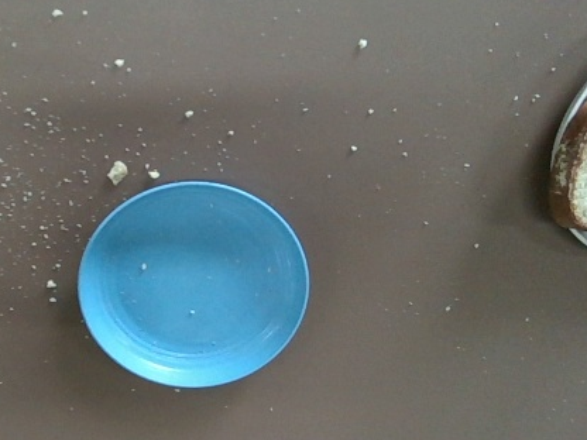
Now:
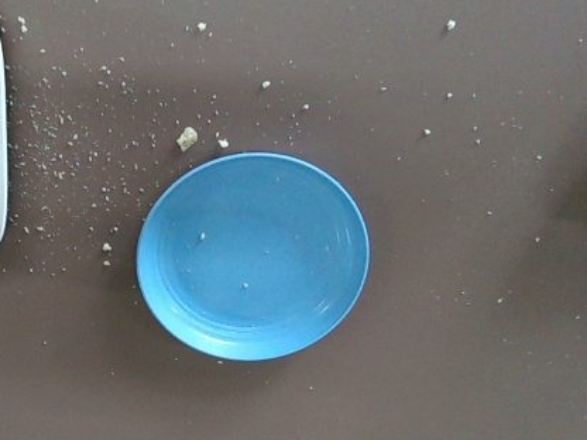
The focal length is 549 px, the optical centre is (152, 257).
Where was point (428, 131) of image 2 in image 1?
[354, 148]
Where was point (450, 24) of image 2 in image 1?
[362, 43]
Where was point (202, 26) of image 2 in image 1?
[120, 62]
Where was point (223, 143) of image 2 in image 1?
[154, 174]
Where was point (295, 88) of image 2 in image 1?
[218, 115]
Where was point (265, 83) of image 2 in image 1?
[188, 113]
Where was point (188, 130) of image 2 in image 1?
[117, 164]
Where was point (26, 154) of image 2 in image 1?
out of view
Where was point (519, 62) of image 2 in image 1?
[434, 75]
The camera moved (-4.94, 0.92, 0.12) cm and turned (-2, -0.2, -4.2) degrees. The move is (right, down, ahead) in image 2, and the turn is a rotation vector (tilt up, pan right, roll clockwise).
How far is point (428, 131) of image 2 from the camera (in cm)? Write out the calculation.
Match in image 1: (354, 148)
Lens distortion: small
Without the rotation = (354, 148) rotated by (2, 0.2, 4.2) degrees = (366, 143)
Shift in x = 366 - 428 = -62 px
Pixels from centre = 366 - 152 = 214 px
Depth = (focal length * move right - pixels from centre * move ahead) / shift = (549 * (-4.94) - 214 * 0.12) / (-62) = (-2712.06 - 25.68) / (-62) = -2737.74 / (-62) = 44.2 cm
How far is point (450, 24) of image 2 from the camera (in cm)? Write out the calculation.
Match in image 1: (362, 43)
Lens distortion: small
Without the rotation = (362, 43) rotated by (2, 0.2, 4.2) degrees = (383, 37)
Shift in x = 383 - 450 = -67 px
Pixels from centre = 383 - 152 = 231 px
Depth = (focal length * move right - pixels from centre * move ahead) / shift = (549 * (-4.94) - 231 * 0.12) / (-67) = (-2712.06 - 27.72) / (-67) = -2739.78 / (-67) = 40.9 cm
